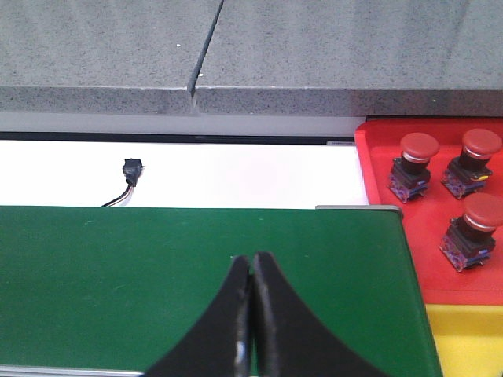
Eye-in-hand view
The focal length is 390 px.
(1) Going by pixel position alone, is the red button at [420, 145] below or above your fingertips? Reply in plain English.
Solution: In the shot, the red button at [420, 145] is above the fingertips.
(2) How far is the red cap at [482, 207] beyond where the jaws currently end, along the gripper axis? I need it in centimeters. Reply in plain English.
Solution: Along the tool axis, the red cap at [482, 207] sits beyond the tool tip by 22 centimeters.
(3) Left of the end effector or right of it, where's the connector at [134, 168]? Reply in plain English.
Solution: To center on the connector at [134, 168], the arm must translate left.
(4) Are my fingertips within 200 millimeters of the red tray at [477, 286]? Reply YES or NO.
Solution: NO
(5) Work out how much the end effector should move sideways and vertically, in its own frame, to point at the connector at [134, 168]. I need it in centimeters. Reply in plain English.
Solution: The alignment correction needed for the connector at [134, 168] in gripper coordinates is 15 centimeters left and 9 centimeters down.
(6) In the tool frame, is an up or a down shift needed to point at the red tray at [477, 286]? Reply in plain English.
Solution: In the end effector's frame, pointing straight at the red tray at [477, 286] requires the gripper to move down.
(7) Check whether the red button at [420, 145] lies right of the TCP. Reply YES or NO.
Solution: YES
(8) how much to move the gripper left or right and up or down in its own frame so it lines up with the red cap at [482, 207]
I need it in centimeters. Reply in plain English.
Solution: The alignment correction needed for the red cap at [482, 207] in the gripper's frame is 20 centimeters right and 7 centimeters down.
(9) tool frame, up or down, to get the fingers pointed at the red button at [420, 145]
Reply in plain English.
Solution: In the gripper's own frame, pointing straight at the red button at [420, 145] requires the gripper to move down.
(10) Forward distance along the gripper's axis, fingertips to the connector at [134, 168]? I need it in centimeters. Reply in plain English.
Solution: Counting only the direction the gripper points, the connector at [134, 168] is ahead of the jaw tips by 36 centimeters.
